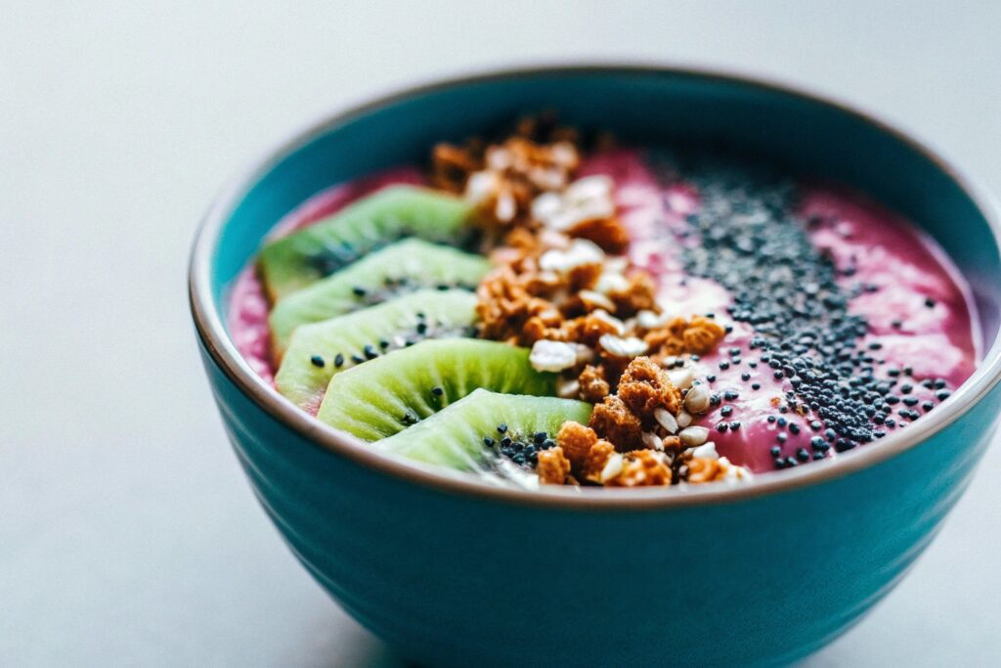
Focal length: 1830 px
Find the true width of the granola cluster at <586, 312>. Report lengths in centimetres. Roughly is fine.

~3 centimetres

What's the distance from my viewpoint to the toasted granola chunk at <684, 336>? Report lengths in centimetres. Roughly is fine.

~31 centimetres

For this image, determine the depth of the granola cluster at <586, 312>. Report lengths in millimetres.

~326 millimetres

